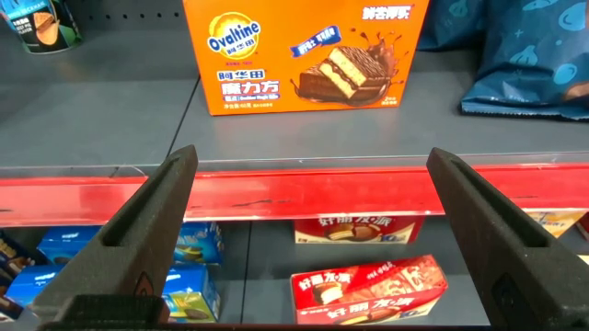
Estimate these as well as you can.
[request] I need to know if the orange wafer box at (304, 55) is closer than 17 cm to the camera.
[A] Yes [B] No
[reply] [B] No
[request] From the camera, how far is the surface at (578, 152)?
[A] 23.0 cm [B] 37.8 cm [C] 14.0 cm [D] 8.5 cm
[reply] [A] 23.0 cm
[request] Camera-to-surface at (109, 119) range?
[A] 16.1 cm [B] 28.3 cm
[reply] [B] 28.3 cm
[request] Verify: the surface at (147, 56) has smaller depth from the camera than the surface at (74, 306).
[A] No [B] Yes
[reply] [A] No
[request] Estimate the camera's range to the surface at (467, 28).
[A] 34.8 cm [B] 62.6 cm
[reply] [A] 34.8 cm
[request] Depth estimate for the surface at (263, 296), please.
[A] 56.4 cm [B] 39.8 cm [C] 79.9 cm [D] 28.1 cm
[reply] [A] 56.4 cm
